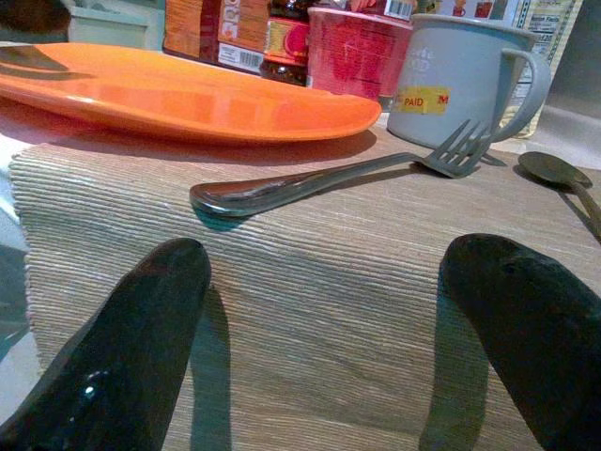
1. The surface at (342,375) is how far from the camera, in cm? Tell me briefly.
Roughly 11.7 cm from the viewpoint.
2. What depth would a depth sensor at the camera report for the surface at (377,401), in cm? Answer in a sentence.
That's 11.9 cm.
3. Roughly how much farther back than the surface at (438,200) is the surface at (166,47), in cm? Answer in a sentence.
My estimate is 38.4 cm.
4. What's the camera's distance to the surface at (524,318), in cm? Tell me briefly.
Approximately 7.2 cm.
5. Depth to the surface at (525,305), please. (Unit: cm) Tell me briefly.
7.2 cm from the camera.
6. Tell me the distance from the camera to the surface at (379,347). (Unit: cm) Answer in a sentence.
The surface at (379,347) sits about 11.0 cm away.
